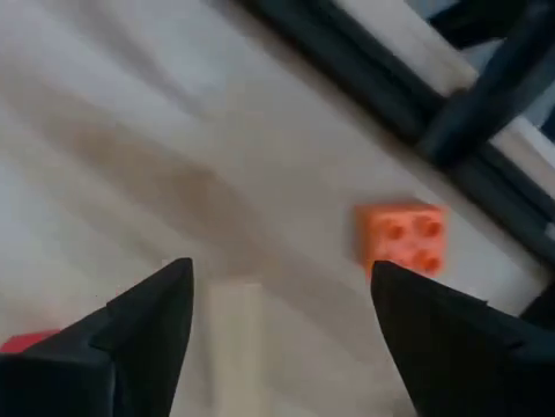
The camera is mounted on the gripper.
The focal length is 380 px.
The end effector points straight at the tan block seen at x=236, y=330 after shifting 19 millimetres to the left and 70 millimetres down.
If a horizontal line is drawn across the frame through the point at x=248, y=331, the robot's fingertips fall above it.
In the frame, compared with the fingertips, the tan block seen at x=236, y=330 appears lower.
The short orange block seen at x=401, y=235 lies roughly 83 millimetres from the fingertips.
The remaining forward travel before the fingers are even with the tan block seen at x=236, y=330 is 63 millimetres.
